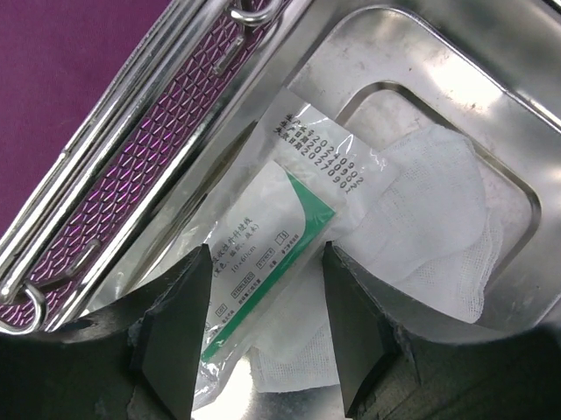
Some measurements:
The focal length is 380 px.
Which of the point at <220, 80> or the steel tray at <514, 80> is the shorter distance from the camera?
point at <220, 80>
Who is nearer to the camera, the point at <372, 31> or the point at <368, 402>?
point at <368, 402>
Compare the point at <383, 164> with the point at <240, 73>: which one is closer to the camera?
point at <240, 73>
